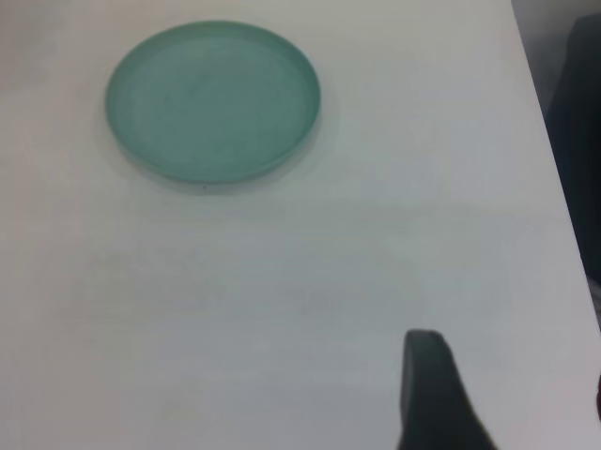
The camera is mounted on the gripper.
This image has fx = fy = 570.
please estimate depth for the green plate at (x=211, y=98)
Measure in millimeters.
558 mm.
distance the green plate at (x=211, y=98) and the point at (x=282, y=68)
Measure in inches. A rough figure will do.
3 in.
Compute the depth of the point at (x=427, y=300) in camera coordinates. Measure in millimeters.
465 mm.
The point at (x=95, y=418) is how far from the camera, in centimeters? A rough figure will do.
41 cm.
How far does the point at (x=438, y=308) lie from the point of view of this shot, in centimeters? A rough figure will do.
46 cm.
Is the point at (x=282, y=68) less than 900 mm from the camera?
Yes.
